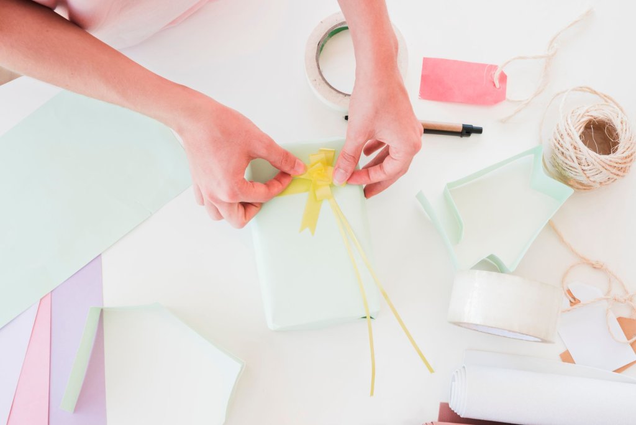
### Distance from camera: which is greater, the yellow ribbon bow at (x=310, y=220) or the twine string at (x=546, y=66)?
twine string

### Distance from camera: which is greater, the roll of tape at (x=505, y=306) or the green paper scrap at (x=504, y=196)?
green paper scrap

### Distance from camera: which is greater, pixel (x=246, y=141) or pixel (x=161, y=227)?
pixel (x=161, y=227)

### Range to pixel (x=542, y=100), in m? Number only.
0.688

